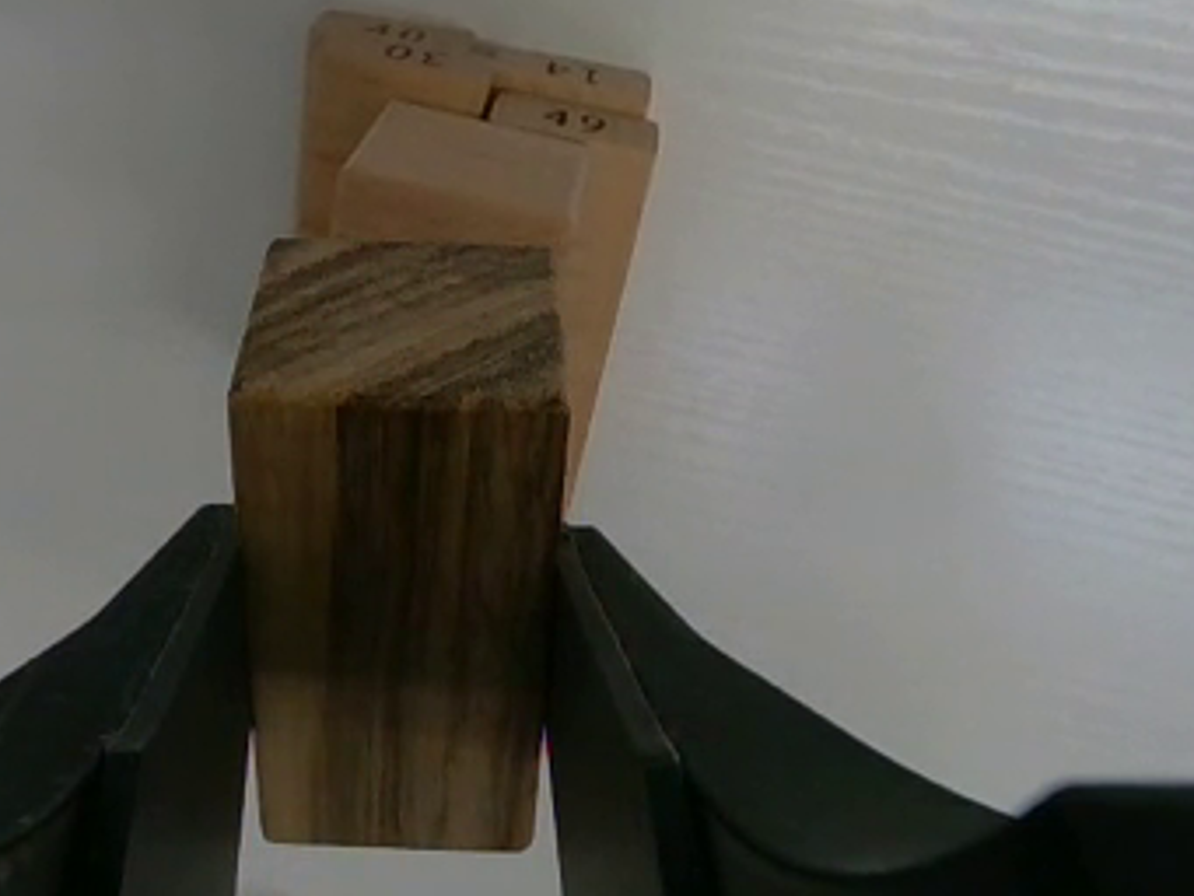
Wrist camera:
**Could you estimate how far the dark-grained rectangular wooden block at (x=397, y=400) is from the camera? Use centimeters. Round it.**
12 centimeters

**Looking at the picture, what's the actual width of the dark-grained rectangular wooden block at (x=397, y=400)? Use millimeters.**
28 millimeters

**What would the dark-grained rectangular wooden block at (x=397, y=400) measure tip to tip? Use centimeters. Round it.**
6 centimeters

